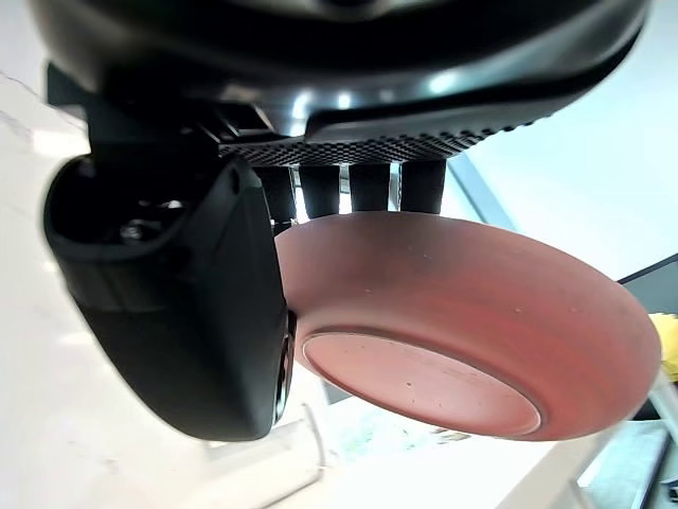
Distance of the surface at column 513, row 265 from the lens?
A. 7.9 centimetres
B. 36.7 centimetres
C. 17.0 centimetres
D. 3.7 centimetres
A. 7.9 centimetres
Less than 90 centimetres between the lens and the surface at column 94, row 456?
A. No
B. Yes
B. Yes
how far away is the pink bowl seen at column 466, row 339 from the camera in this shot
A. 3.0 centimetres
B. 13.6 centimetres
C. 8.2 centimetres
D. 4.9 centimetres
C. 8.2 centimetres
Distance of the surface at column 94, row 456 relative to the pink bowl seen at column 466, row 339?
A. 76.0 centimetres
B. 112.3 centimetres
A. 76.0 centimetres
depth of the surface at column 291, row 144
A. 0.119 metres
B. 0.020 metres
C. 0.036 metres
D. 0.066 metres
D. 0.066 metres
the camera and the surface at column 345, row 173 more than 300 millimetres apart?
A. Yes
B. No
B. No
